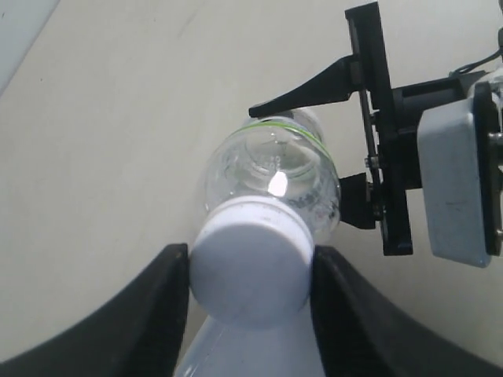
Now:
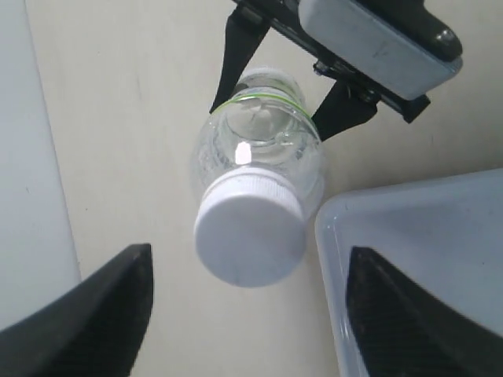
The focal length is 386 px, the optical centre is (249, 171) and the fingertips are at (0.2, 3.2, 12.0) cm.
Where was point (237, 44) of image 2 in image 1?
[328, 85]
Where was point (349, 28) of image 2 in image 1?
[453, 168]
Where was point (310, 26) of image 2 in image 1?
[425, 139]
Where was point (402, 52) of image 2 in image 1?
[469, 220]
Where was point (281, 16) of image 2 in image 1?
[380, 97]
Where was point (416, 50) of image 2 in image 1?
[480, 227]
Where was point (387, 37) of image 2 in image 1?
[473, 200]
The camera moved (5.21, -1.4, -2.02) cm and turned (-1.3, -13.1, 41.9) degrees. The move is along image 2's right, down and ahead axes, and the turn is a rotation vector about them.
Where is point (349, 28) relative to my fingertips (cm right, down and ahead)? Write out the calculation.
Match in image 1: (453, 168)
Lens distortion: small
Corrected for the turn = (453, 168) rotated by (1.3, 13.1, -41.9) degrees = (506, -32)
Parallax in x = 506 − 349 = 157 px
Pixels from centre = 506 − 249 = 257 px
Depth = (focal length × move right − pixels from centre × move ahead) ÷ parallax = (386 × 5.21 − 257 × (-2.02)) ÷ 157 = (2011.06 − (-519.14)) ÷ 157 = 2530.2 ÷ 157 = 16.1 cm
Right of the camera = (x − centre x) × depth ÷ focal length = (349 − 249) × 16.1 ÷ 386 = 4.2 cm
Down from the camera = (y − centre y) × depth ÷ focal length = (28 − 171) × 16.1 ÷ 386 = -6.0 cm
From the fingertips = (right, down, depth) − fingertips = (4.2, -6.0, 16.1) − (0.2, 3.2, 12.0) = (4.0, -9.2, 4.1) cm
Would closing now pinch that exact spot? no
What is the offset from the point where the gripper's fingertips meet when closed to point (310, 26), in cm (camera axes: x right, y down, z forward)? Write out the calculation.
Match in image 1: (425, 139)
Lens distortion: small
Corrected for the turn = (425, 139) rotated by (1.3, 13.1, -41.9) degrees = (456, -31)
Parallax in x = 456 − 310 = 146 px
Pixels from centre = 456 − 249 = 207 px
Depth = (focal length × move right − pixels from centre × move ahead) ÷ parallax = (386 × 5.21 − 207 × (-2.02)) ÷ 146 = (2011.06 − (-418.14)) ÷ 146 = 2429.2 ÷ 146 = 16.6 cm
Right of the camera = (x − centre x) × depth ÷ focal length = (310 − 249) × 16.6 ÷ 386 = 2.6 cm
Down from the camera = (y − centre y) × depth ÷ focal length = (26 − 171) × 16.6 ÷ 386 = -6.2 cm
From the fingertips = (right, down, depth) − fingertips = (2.6, -6.2, 16.6) − (0.2, 3.2, 12.0) = (2.4, -9.4, 4.6) cm
Would closing now pinch that exact spot? no
